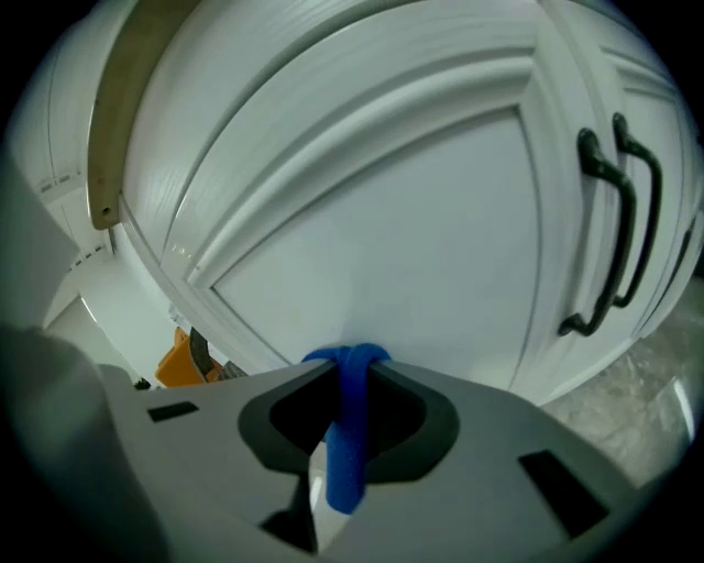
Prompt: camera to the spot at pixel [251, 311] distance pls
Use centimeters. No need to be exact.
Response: 11 cm

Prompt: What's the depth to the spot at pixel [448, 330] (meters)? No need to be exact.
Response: 0.09 m

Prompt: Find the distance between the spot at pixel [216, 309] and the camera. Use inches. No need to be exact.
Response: 5 in

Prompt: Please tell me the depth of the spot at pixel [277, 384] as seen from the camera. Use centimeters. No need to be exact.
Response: 6 cm

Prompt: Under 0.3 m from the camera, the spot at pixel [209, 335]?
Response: yes

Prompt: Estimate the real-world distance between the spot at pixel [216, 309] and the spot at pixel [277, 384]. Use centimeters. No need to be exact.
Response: 10 cm

